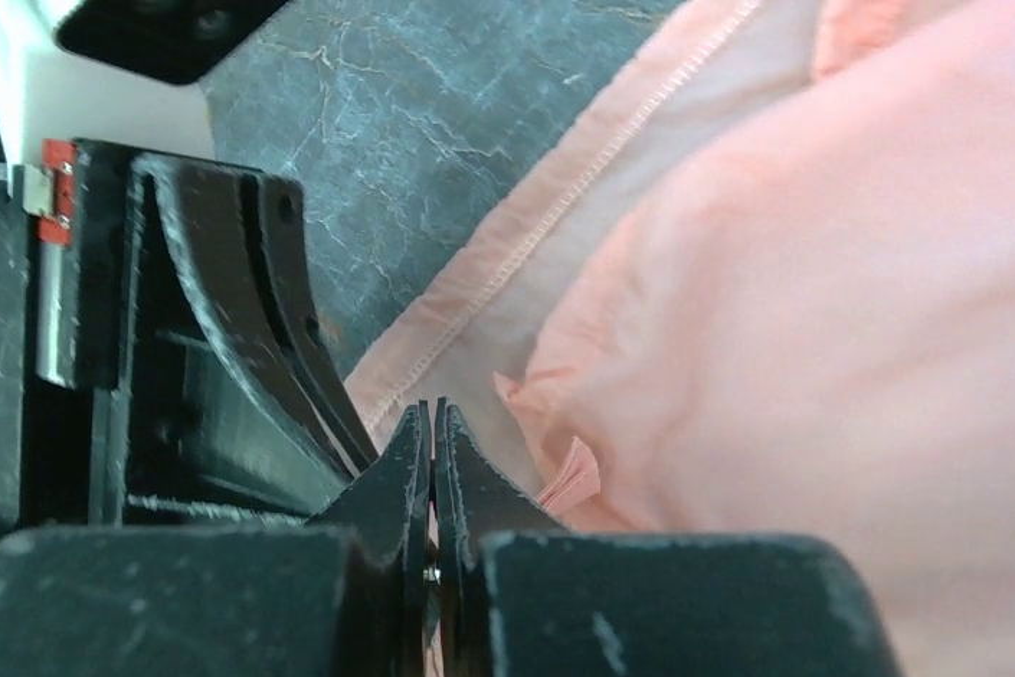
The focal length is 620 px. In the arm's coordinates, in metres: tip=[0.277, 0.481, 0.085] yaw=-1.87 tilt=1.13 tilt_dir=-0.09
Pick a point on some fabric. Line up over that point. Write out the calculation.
Fabric: at (752, 334)
Where the gripper would land: (517, 434)
Error right in the picture: about 0.074 m
Error up in the picture: about 0.026 m
Picture right, in the arm's axes = (cos(yaw), sin(yaw)) = (cos(-1.87), sin(-1.87)) = (-0.295, -0.956)
Picture up, in the arm's axes = (-sin(yaw), cos(yaw)) = (0.956, -0.295)
Move = error right * picture right + error up * picture up = 0.074 * (-0.295, -0.956) + 0.026 * (0.956, -0.295) = (0.003, -0.078) m
New position = tip + move = (0.277, 0.481) + (0.003, -0.078) = (0.280, 0.403) m
Length of the move = sqrt(0.003^2 + (-0.078)^2) = 0.078 m
Lined up before moving (within 0.02 m)? 0.078 >= 0.02, so no
